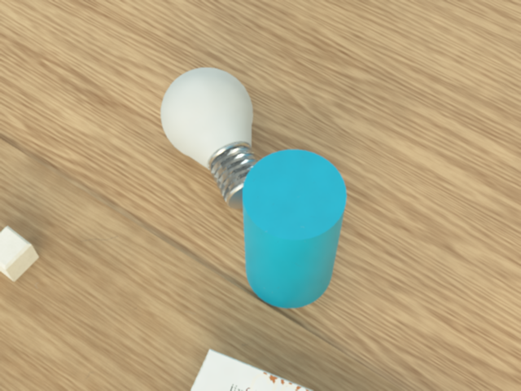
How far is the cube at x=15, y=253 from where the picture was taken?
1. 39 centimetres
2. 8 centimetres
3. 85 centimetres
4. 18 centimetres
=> 1. 39 centimetres
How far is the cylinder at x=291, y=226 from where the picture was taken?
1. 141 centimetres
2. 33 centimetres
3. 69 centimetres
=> 2. 33 centimetres
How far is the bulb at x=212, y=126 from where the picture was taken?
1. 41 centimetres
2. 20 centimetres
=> 1. 41 centimetres
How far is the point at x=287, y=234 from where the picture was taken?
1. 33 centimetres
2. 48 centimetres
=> 1. 33 centimetres
